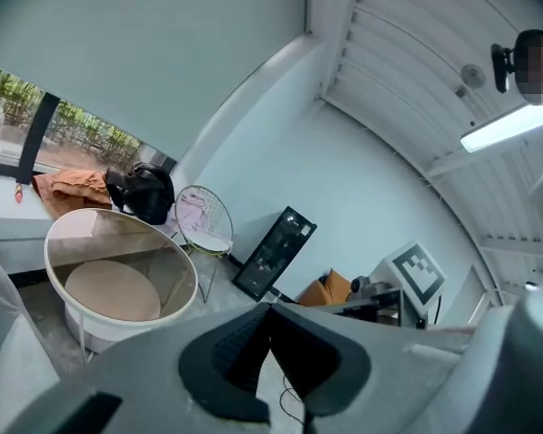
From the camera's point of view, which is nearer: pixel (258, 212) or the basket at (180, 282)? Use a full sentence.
Out of pixel (258, 212) and the basket at (180, 282), closest to the camera is the basket at (180, 282).
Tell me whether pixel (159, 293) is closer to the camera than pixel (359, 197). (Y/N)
Y
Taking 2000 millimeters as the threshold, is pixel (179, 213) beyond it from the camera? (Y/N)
N
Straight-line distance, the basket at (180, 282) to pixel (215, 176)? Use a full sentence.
The basket at (180, 282) and pixel (215, 176) are 910 millimeters apart.
